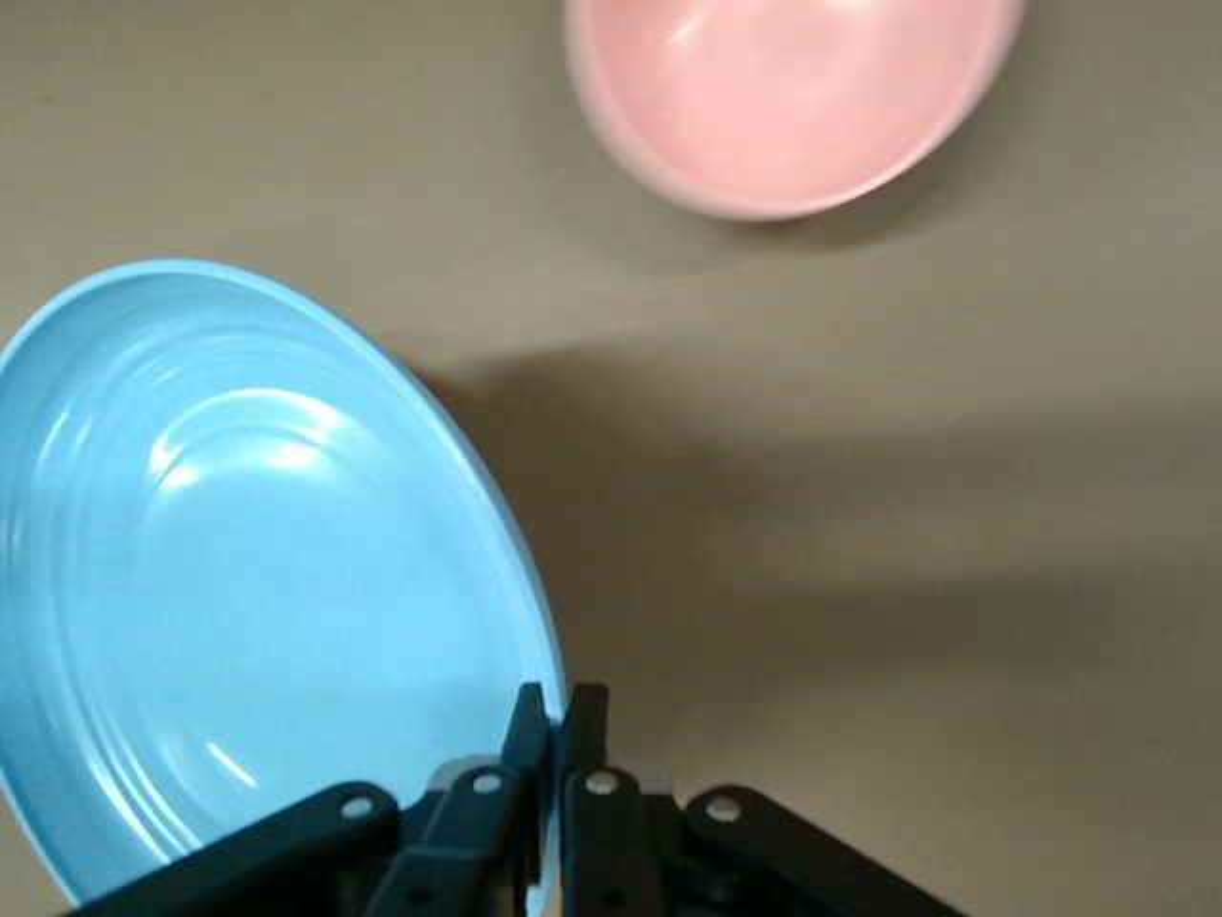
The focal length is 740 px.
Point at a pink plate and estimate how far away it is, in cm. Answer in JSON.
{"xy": [753, 109], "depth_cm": 27.4}
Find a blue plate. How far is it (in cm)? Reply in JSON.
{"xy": [270, 587], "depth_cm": 16.4}
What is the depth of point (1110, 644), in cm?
28.7
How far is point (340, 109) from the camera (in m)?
0.32
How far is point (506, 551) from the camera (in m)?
0.14
